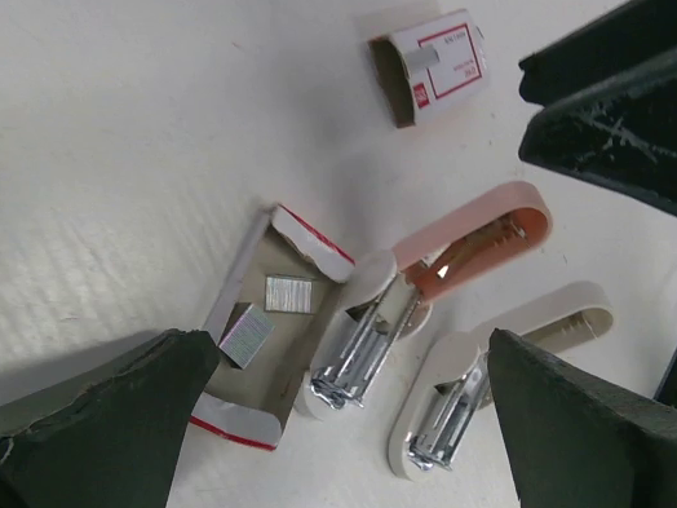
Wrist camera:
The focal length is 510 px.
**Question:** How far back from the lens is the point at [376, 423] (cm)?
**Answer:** 20.5 centimeters.

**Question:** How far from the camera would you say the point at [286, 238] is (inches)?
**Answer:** 7.2 inches.

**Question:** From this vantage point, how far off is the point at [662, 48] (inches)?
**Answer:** 5.5 inches.

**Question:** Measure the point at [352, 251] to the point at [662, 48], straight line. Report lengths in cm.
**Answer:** 11.9 centimeters.

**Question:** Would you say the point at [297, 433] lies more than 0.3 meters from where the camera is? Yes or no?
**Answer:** No.

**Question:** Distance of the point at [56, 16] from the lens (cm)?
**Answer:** 14.1 centimeters.

